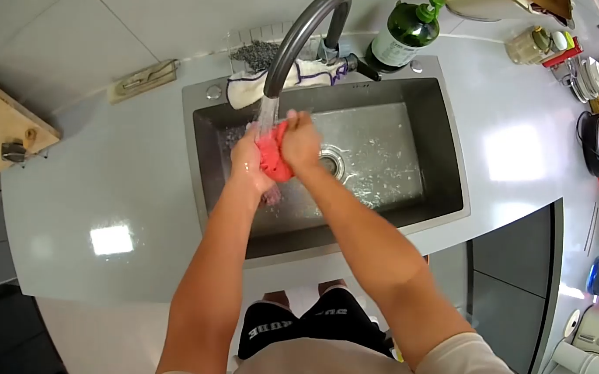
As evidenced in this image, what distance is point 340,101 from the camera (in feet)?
2.55

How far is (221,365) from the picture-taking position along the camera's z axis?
286 mm

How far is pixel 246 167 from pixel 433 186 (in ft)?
2.00

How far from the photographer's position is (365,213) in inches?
15.31

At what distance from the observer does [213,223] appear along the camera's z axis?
38.9 cm

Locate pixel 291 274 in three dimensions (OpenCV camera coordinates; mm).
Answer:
(-49, 520, 1546)

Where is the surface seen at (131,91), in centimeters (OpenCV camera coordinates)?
(-41.0, -22.9, 53.2)

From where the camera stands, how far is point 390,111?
0.80 m

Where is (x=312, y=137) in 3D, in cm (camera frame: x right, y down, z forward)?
(2.3, -8.9, 47.7)

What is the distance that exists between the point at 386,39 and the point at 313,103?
1.078 ft

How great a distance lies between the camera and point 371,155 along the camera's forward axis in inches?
31.61

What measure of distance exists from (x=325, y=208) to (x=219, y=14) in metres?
0.53

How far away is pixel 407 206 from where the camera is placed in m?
0.81

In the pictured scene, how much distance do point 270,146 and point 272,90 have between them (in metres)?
0.15

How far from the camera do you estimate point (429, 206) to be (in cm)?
78.2

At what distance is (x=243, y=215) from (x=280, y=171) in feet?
0.36

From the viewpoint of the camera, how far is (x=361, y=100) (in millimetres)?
782
